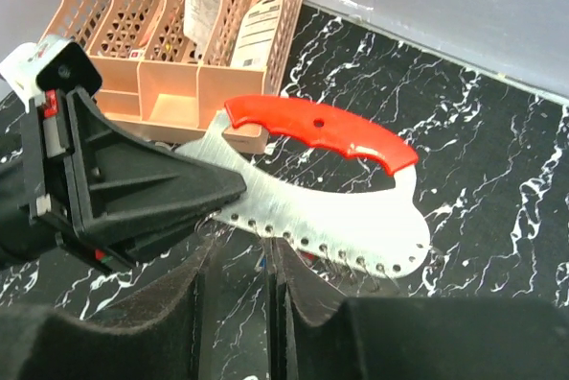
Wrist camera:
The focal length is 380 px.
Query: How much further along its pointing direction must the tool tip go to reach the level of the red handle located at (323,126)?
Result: 8.5 centimetres in the pointing direction.
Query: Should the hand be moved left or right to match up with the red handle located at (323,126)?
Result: Pretty sure it's right.
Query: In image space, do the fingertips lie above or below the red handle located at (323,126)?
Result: In the image, the fingertips are below the red handle located at (323,126).
